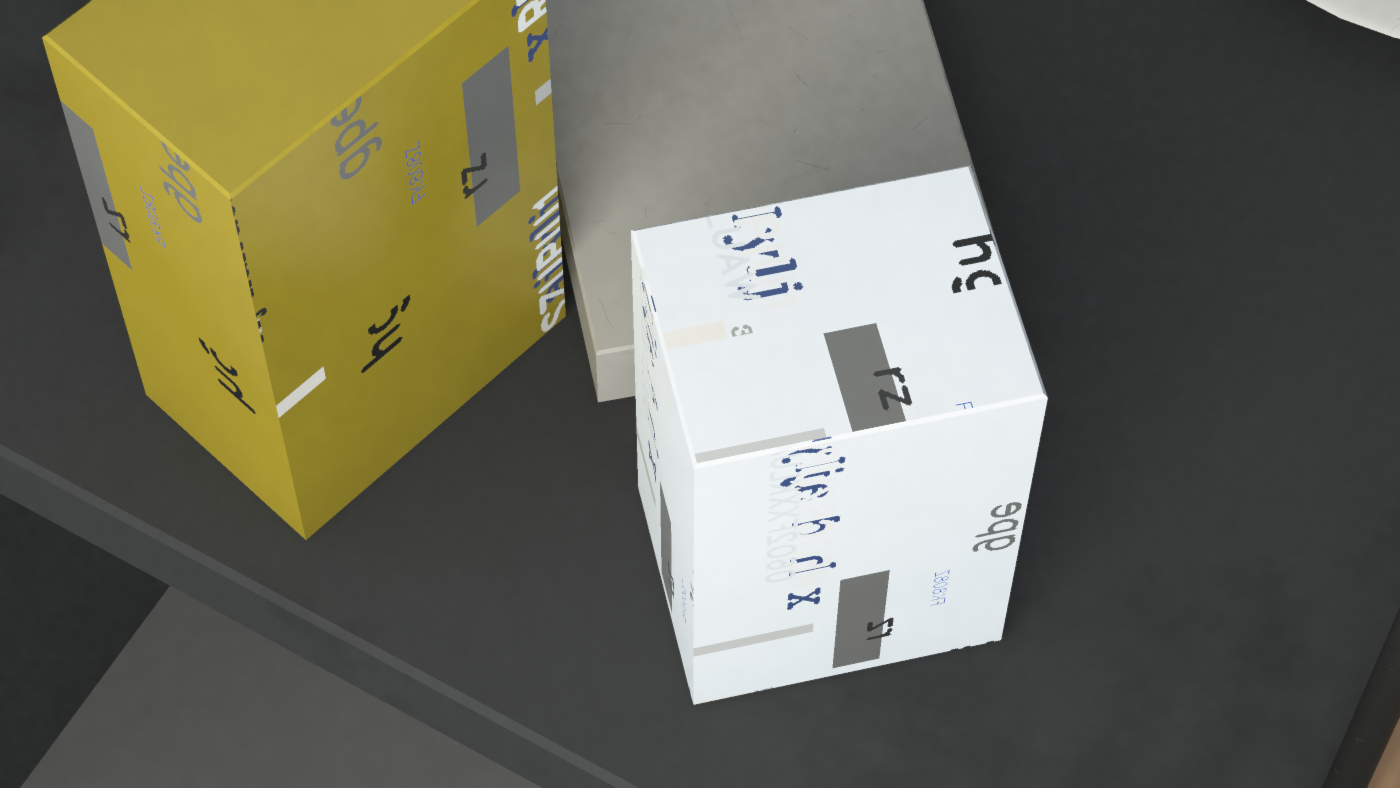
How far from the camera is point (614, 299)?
0.812m

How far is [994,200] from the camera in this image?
0.858 m

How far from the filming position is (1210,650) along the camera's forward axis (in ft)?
2.593

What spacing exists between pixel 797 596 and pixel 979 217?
0.331ft

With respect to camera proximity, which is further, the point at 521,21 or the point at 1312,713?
the point at 1312,713

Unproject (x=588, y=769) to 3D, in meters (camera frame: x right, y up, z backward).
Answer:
(-0.027, -0.091, -0.775)

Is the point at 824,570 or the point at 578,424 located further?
the point at 578,424

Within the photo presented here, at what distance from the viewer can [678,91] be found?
0.845 metres

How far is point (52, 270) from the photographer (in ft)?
2.775

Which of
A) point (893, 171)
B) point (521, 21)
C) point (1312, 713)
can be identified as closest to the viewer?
point (521, 21)

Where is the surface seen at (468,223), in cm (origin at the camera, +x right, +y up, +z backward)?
(-5.5, 4.1, -76.2)

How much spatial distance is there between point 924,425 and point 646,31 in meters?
0.209

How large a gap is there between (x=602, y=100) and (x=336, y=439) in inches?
4.95

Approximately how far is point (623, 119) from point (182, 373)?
138 millimetres

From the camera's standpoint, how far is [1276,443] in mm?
820

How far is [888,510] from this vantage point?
2.350 feet

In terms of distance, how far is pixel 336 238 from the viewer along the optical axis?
717mm

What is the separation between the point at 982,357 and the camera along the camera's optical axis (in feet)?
2.270

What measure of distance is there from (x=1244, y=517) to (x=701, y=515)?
178 millimetres

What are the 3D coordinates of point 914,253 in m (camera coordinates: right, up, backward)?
(0.048, 0.031, -0.706)

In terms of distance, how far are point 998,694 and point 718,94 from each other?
0.586 ft

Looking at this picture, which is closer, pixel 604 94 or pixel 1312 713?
pixel 1312 713

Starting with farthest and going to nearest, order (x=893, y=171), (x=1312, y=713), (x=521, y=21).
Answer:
1. (x=893, y=171)
2. (x=1312, y=713)
3. (x=521, y=21)
